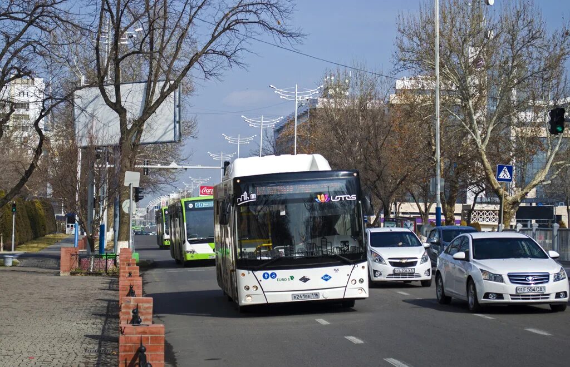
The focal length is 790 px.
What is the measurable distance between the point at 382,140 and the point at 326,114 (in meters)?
6.18

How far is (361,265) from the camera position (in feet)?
48.9

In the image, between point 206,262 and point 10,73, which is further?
point 206,262

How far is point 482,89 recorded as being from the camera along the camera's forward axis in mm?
41781

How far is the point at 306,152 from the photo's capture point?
65.1 meters

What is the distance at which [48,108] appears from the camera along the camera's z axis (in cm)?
2222

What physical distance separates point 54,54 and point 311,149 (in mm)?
41746

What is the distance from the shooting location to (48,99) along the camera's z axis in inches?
820

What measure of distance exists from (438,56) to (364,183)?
10.2m

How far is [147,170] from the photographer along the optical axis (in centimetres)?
5903

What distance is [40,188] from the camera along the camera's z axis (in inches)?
2694

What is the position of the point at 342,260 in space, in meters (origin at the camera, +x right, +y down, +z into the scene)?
(1.07, 1.44, 14.80)

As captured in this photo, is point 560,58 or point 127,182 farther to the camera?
point 560,58

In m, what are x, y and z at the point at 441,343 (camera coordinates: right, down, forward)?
(2.16, 2.21, 10.96)

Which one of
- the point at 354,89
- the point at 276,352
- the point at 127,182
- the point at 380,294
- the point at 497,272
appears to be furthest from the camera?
the point at 354,89

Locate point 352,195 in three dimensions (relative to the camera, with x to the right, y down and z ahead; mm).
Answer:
(1293, 229, 15156)

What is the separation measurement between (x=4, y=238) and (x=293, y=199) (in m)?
42.0

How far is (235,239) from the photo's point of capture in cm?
1488

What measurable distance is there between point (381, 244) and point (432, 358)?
41.9ft

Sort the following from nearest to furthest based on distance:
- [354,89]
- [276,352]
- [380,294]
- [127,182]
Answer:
1. [276,352]
2. [380,294]
3. [127,182]
4. [354,89]

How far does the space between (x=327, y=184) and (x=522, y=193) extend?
29582 mm

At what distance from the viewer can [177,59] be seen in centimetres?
3150

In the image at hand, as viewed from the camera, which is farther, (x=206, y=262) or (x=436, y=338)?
(x=206, y=262)
